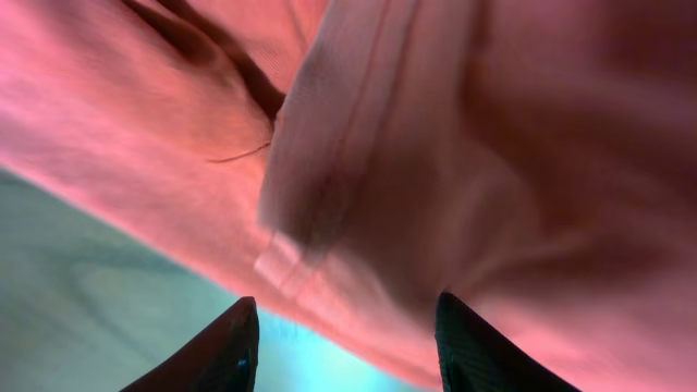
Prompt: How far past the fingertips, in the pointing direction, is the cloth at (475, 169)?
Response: Approximately 0.030 metres.

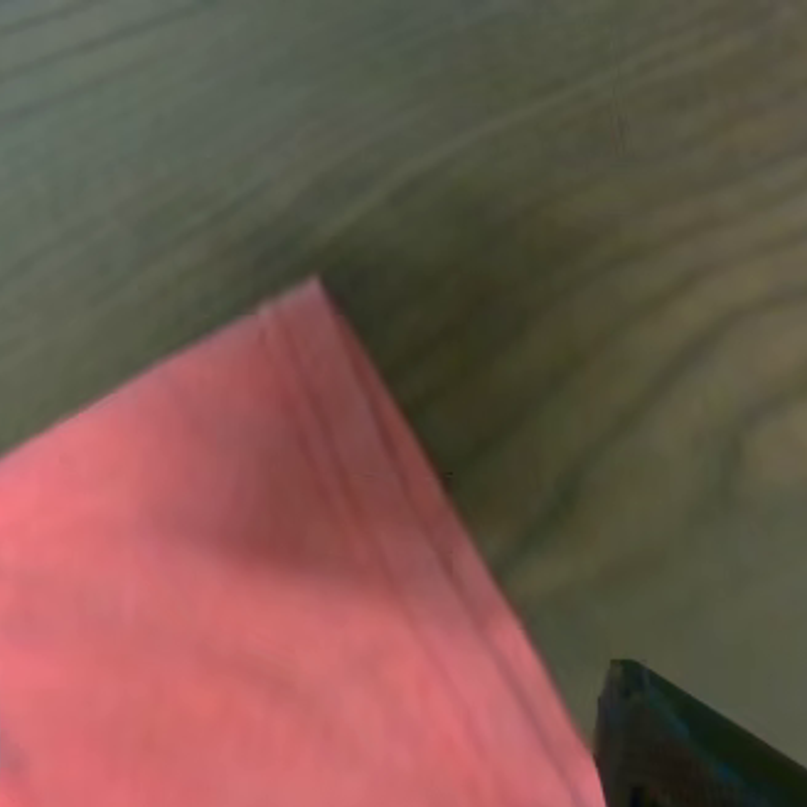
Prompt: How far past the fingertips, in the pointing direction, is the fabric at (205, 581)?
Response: Approximately 0.095 metres.

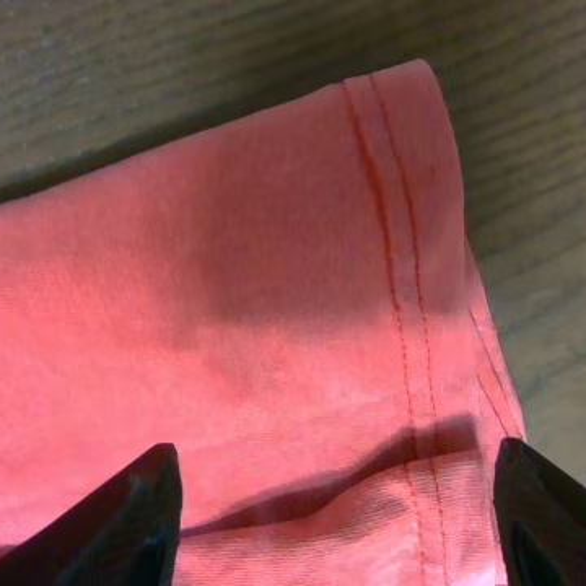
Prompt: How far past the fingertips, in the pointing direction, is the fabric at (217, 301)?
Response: Approximately 0.035 metres.

